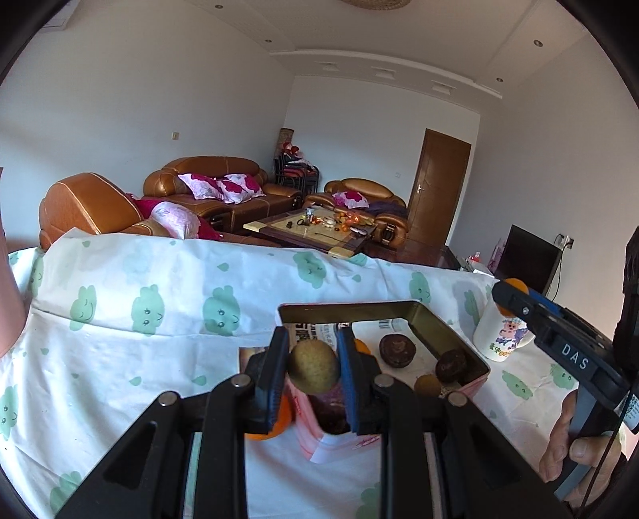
Does the gap between the lens and the small brown-green fruit near (314, 370) exceed 70 millimeters? Reply YES or NO.
=> YES.
Which one is farther, camera-wise: the surface at (280, 367) or the tin near (447, 333)?
=> My answer is the tin near (447, 333).
More than 9000 millimeters between the camera and the surface at (360, 180)? Reply YES or NO.
=> NO.
